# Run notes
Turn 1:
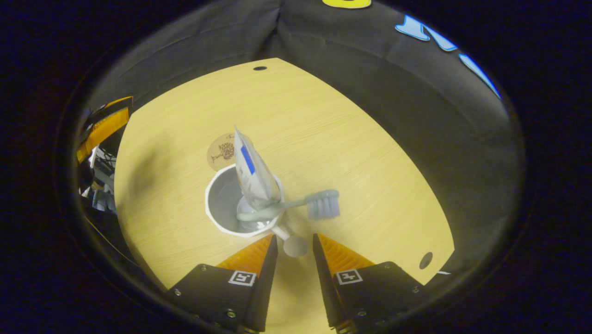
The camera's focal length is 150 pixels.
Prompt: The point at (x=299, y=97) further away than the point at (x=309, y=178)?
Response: yes

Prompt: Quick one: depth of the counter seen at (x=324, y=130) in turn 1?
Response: 11.9 inches

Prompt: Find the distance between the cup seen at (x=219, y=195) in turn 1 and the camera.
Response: 6.1 inches

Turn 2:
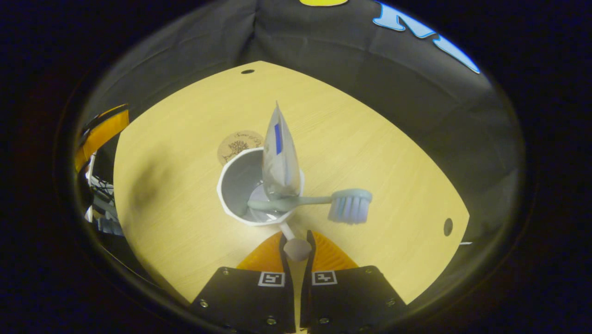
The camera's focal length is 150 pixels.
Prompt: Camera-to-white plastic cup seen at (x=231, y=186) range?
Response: 5.5 inches

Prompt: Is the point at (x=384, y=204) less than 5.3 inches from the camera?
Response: no

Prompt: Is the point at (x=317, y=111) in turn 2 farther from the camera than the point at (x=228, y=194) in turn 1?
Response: yes

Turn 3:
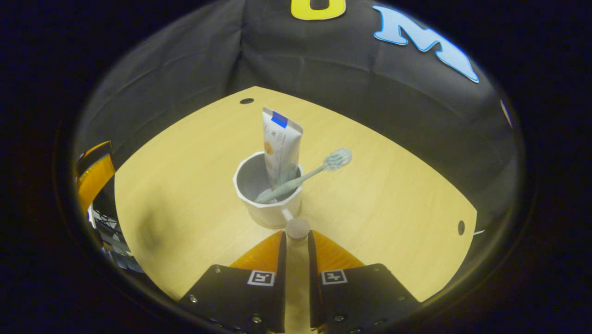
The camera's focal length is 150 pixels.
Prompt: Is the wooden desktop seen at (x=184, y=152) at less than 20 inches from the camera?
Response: yes

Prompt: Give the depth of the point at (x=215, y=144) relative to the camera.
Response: 13.0 inches

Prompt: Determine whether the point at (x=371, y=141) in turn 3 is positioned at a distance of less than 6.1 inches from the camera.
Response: no

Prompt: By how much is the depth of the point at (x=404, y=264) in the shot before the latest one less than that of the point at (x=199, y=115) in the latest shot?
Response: 9.6 inches

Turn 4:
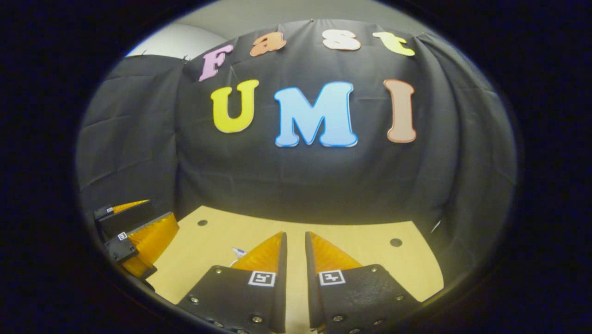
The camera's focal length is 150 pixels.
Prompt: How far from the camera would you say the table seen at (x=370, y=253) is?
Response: 16.1 inches

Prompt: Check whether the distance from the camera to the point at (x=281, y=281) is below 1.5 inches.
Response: no

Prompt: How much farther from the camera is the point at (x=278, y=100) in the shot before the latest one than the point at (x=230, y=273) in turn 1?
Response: 15.7 inches

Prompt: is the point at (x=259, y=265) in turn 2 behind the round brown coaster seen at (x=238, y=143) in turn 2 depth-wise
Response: no

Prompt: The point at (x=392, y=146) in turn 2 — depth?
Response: 11.7 inches

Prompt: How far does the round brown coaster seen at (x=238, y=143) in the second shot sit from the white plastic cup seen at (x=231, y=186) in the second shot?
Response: 6.4 inches

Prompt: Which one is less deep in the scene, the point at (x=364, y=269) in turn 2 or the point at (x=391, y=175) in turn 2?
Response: the point at (x=364, y=269) in turn 2

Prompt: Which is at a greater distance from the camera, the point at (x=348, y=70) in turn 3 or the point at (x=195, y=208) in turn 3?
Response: the point at (x=348, y=70) in turn 3

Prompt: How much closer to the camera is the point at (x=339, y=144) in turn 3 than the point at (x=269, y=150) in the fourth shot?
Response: 11.4 inches

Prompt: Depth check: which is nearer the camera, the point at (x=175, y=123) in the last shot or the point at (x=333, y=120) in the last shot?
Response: the point at (x=333, y=120) in the last shot

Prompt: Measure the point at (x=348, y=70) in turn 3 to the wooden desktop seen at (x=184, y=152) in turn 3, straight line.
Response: 22.6 inches

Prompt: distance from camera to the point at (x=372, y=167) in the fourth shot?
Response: 21.7 inches

